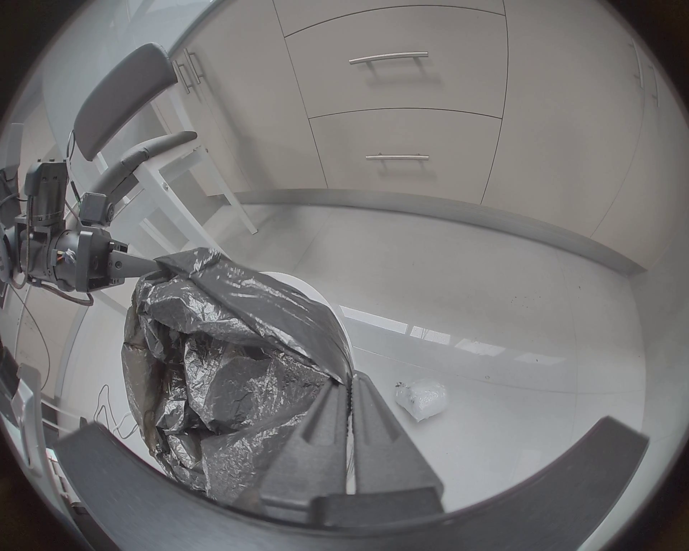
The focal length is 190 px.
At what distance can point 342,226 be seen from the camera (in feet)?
2.02

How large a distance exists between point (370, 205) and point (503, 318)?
0.53 meters

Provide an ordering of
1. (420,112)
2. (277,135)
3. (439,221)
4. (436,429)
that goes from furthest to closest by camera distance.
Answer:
(439,221) > (277,135) > (420,112) > (436,429)

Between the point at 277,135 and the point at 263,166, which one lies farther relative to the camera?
the point at 263,166

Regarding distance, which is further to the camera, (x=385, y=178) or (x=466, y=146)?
(x=385, y=178)

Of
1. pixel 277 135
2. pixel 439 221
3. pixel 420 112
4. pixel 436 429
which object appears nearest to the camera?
pixel 436 429

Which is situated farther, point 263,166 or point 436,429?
point 263,166

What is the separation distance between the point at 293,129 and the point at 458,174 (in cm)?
45.2

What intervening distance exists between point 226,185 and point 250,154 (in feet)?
0.47

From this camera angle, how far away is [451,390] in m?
0.29

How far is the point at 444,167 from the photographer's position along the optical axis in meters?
0.37

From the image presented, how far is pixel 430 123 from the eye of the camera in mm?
306

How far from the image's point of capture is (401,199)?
56.5 cm

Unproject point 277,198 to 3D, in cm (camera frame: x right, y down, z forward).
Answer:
(-30.3, -34.7, 77.8)

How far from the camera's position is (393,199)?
57.5cm

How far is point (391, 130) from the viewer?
35.2 cm

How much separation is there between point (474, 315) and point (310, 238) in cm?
52.2

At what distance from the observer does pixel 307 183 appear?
57.8cm

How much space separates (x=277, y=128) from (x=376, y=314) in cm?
58.2

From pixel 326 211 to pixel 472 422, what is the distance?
744 mm

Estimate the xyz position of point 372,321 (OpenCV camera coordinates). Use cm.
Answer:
(6.2, 10.3, 40.7)

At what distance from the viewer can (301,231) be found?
0.64 metres

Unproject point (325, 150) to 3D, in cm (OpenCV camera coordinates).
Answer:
(-5.4, -34.5, 45.9)
